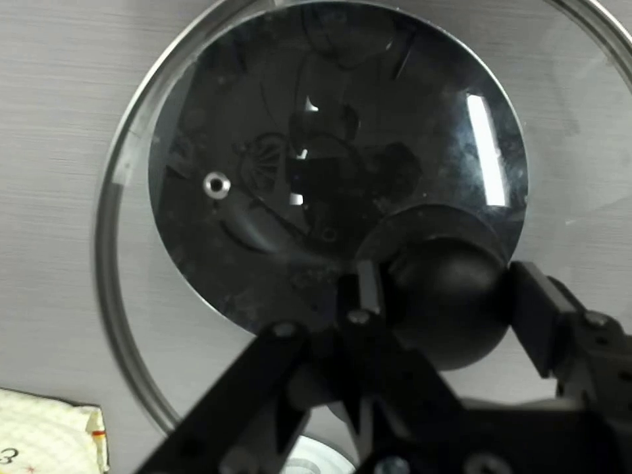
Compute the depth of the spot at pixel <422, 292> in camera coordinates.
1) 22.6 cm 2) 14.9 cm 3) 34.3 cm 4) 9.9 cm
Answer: 2)
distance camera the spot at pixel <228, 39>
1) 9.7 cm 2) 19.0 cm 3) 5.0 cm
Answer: 2)
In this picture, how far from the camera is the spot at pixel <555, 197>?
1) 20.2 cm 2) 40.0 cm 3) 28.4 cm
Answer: 2)
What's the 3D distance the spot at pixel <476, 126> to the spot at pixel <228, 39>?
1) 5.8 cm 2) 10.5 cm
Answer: 2)
